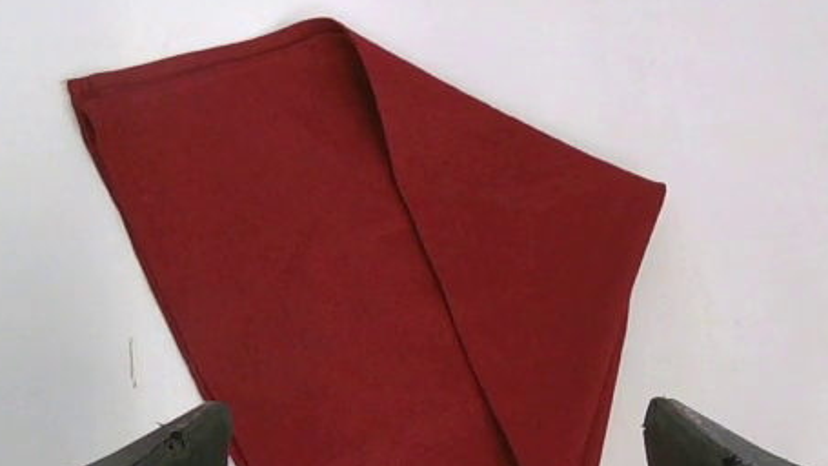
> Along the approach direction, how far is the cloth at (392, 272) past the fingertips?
0.211 metres.
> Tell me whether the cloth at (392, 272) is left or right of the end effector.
Left.
